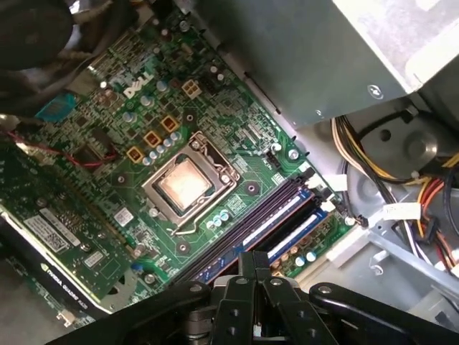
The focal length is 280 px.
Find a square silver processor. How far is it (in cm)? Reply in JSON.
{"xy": [198, 177], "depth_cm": 22.4}
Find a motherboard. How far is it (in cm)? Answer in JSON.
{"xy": [156, 172], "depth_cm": 22.6}
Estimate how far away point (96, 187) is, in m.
0.231
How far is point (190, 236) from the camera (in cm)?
23.5
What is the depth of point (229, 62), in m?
0.228
